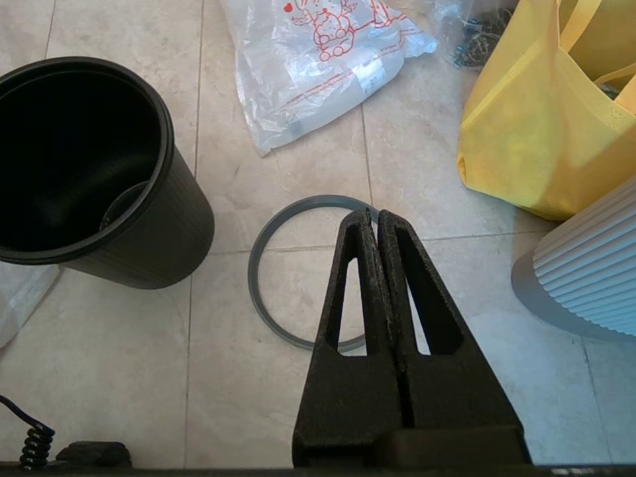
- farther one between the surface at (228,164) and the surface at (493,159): the surface at (228,164)
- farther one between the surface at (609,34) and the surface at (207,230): the surface at (207,230)
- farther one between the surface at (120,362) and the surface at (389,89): the surface at (389,89)
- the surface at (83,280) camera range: 70.9 cm
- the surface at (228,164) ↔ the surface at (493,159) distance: 44.3 cm
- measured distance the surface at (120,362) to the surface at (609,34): 79.7 cm
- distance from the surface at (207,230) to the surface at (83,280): 22.6 cm
